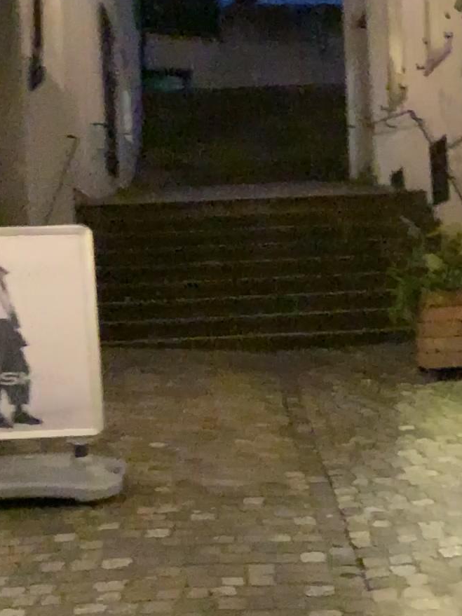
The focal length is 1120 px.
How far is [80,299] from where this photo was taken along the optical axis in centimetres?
470

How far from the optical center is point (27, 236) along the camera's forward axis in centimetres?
466

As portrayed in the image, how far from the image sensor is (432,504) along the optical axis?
170 inches

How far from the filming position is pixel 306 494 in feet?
15.1

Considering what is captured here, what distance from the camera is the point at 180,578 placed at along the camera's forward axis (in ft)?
11.9
